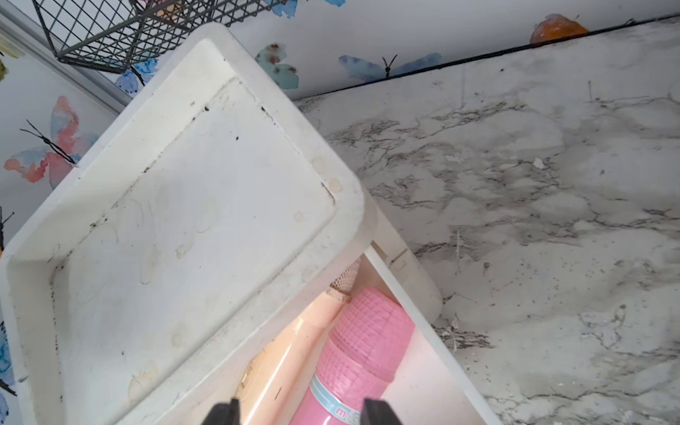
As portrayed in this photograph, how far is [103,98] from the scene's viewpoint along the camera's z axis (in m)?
0.585

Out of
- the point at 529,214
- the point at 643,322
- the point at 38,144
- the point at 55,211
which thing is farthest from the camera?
the point at 38,144

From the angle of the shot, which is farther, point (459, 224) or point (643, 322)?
point (459, 224)

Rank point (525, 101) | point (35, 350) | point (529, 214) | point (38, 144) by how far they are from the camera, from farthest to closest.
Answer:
point (38, 144) → point (525, 101) → point (529, 214) → point (35, 350)

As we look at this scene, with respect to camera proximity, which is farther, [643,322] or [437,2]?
[437,2]

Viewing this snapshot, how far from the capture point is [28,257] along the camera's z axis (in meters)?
0.266

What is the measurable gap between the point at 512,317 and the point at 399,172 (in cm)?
20.0

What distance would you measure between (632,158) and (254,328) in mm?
395

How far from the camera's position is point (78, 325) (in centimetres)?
24.7

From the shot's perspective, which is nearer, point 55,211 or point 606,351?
point 55,211

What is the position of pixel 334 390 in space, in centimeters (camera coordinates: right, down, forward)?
(-0.4, 9.8, 20.6)

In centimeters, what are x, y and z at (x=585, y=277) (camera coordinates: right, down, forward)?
(22.2, 5.7, 36.1)

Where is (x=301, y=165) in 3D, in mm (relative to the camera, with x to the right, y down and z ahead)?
(-25, -27, 216)

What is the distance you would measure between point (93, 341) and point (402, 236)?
332 mm

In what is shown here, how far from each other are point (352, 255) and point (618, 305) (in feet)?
0.938

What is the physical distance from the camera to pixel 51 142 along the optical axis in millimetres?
524

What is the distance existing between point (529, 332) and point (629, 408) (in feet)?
0.267

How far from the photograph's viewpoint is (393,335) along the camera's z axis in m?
0.209

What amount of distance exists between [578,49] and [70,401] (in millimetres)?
587

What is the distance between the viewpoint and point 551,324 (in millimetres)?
356

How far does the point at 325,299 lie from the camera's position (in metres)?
0.220

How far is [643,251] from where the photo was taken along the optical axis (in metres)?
0.354

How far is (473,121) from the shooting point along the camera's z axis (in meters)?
0.462
